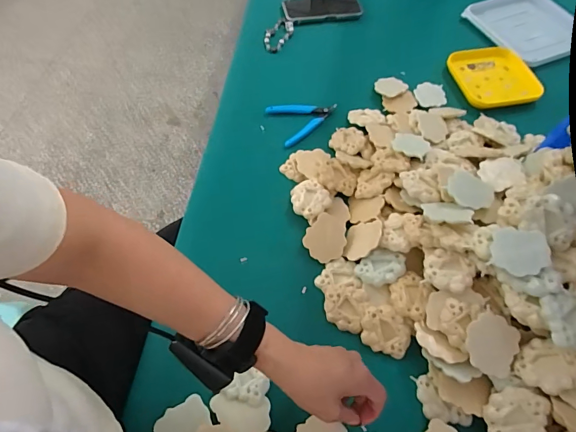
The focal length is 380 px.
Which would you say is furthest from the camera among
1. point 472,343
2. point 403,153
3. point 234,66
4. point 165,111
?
point 165,111

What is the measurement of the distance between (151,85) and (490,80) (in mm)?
1482

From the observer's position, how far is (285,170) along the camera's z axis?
611 mm

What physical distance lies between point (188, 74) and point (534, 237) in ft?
5.577

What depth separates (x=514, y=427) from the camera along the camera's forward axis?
0.402m

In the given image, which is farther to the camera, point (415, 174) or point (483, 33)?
point (483, 33)

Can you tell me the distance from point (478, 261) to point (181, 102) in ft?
5.067

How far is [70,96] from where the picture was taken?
1.715 metres

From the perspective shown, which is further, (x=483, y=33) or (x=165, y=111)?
(x=165, y=111)

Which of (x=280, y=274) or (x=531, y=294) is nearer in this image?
(x=531, y=294)

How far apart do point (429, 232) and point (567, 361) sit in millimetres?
192

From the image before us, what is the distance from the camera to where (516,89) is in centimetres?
71.7

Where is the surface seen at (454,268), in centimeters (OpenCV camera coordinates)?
(20.1, 6.3, 46.1)

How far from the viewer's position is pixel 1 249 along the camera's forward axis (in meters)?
0.231

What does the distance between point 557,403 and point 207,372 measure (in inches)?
13.96

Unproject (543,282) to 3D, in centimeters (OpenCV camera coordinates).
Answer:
(27.3, 7.1, 40.9)

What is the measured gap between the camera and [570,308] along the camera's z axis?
39.5cm

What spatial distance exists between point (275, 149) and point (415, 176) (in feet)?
0.755

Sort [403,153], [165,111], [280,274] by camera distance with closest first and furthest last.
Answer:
[280,274]
[403,153]
[165,111]

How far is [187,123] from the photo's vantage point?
5.389 feet

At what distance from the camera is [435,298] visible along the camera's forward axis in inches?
18.18

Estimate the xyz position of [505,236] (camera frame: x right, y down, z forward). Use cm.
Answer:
(24.9, 2.4, 43.8)

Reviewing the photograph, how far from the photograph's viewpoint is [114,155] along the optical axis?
1.536 meters
